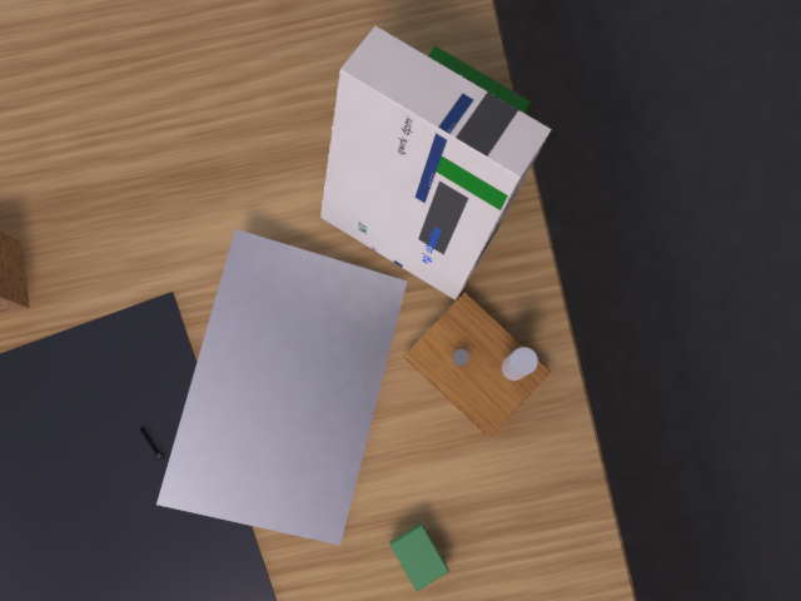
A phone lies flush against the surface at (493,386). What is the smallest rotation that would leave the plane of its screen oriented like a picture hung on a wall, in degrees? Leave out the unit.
90
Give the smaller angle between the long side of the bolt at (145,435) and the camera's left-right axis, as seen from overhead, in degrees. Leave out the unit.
55
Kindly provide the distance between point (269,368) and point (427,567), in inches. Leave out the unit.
5
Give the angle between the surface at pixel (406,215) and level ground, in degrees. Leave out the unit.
75
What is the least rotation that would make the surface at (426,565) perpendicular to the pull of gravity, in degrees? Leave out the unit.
0
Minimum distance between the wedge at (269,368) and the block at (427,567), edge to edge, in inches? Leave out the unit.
1
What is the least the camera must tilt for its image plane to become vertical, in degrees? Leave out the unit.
81
